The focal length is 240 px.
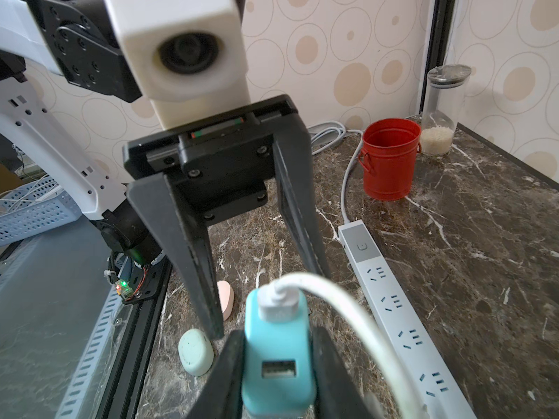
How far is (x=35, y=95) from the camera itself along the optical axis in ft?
1.024

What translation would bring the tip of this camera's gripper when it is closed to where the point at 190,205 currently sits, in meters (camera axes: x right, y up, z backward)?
(-0.057, 0.053, -0.054)

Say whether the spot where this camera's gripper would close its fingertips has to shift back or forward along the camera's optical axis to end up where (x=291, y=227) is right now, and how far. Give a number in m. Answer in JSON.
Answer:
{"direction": "forward", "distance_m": 0.038}

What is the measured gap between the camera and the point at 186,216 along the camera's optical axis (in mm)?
124

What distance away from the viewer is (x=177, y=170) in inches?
5.54

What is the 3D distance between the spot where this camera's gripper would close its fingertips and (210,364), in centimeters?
29.8

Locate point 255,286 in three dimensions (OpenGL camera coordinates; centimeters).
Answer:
(-4.1, -12.4, -40.5)

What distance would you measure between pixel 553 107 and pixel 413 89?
1.052 ft

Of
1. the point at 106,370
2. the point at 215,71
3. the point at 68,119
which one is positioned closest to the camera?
the point at 215,71

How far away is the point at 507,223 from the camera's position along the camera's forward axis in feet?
1.222

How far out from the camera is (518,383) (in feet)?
0.818

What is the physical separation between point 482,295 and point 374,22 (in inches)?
23.27

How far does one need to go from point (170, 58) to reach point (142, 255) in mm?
484

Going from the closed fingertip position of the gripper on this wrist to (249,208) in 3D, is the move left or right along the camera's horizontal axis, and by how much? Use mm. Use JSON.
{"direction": "left", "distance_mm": 22}

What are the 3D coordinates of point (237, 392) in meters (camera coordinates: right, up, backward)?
(-0.013, -0.053, -0.072)

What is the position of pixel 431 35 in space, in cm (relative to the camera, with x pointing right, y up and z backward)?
(38.0, 40.7, -58.5)

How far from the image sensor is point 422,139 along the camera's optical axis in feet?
1.723

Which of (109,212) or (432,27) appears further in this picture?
(432,27)

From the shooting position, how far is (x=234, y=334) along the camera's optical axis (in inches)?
3.47

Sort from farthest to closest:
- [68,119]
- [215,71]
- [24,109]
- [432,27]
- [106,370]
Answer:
[68,119], [432,27], [106,370], [24,109], [215,71]

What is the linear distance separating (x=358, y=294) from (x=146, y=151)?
0.331 m

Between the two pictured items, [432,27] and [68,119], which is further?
[68,119]

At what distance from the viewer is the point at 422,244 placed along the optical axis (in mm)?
384

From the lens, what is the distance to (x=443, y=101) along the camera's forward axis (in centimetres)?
44.8

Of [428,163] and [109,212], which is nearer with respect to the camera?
[109,212]

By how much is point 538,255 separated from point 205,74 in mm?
475

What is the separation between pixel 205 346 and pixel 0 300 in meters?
0.577
